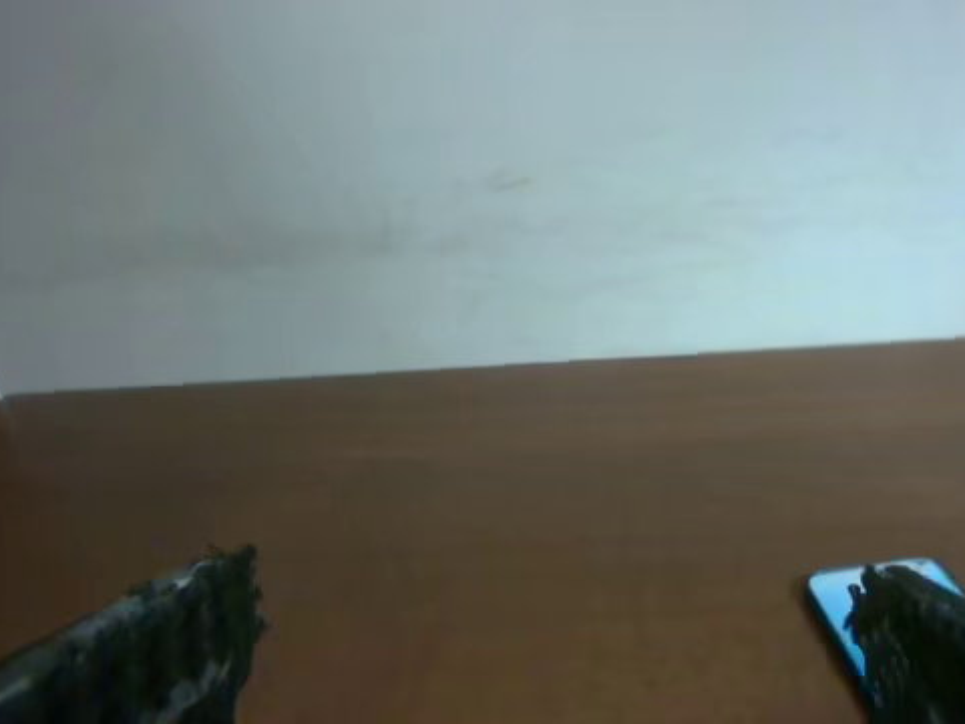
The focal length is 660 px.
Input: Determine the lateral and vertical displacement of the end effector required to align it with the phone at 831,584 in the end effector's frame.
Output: right by 139 mm / down by 185 mm
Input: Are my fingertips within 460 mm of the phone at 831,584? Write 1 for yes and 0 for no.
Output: 1
